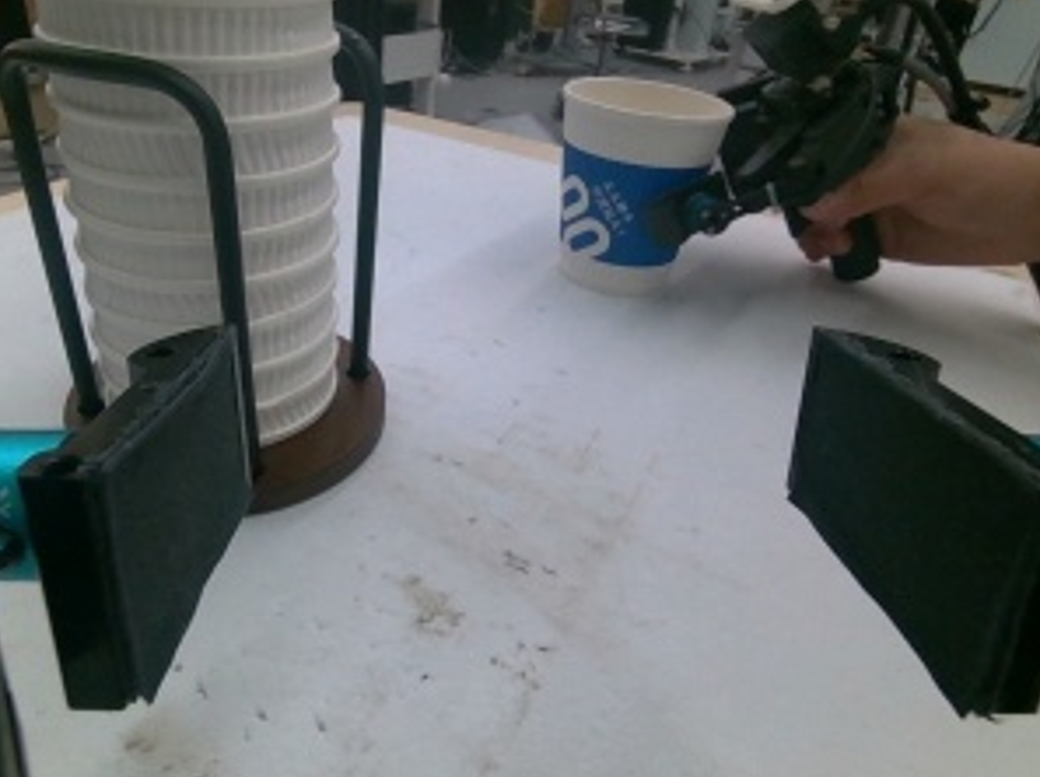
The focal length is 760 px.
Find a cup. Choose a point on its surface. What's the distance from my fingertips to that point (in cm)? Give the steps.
Where the fingertips would meet: pixel (516, 413), depth ~ 11.4 cm
Cup: pixel (646, 127), depth ~ 33.7 cm
Ahead = object depth - fingertip depth = 33.7 - 11.4 = 22.3 cm
Right of the fingertips ~ 7.7 cm
Down from the fingertips ~ -11.2 cm
Distance = sqrt(ahead**2 + right**2 + down**2) = sqrt(22.3**2 + 7.7**2 + (-11.2)**2) = 26.1 cm
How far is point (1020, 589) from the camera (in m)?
0.063
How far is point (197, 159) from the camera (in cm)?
18.8
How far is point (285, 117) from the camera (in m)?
0.194
